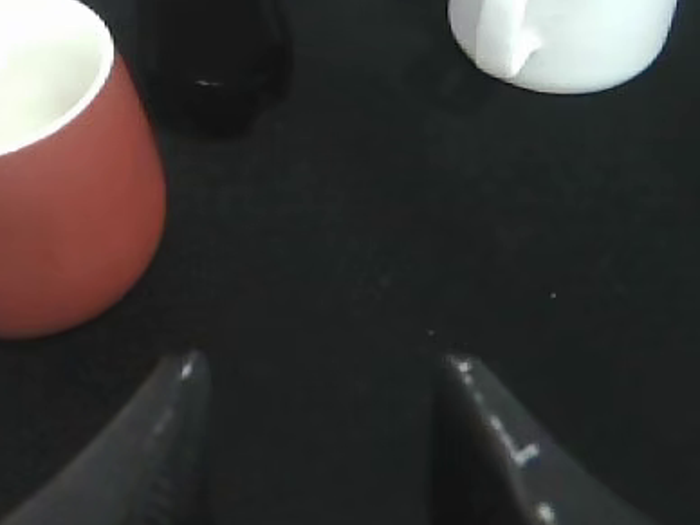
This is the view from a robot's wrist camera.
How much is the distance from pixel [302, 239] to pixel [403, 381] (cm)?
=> 6.4 cm
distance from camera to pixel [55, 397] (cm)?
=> 27.0 cm
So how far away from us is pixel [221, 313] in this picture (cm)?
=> 29.0 cm
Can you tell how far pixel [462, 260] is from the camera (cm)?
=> 30.5 cm
